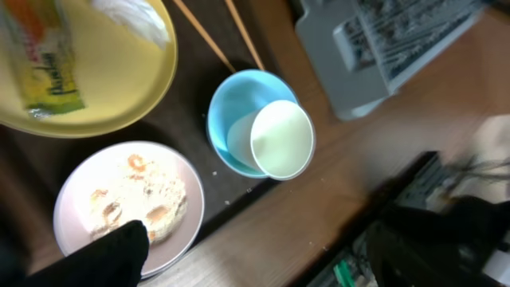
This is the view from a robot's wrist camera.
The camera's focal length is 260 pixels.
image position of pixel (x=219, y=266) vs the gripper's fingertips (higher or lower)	lower
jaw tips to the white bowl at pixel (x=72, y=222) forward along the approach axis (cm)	9.2
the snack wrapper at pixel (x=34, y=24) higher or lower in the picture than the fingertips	higher
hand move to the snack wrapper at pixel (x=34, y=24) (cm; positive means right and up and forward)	[-19.8, 6.7, 18.1]
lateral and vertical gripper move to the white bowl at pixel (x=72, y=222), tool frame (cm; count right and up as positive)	[-15.4, -8.0]
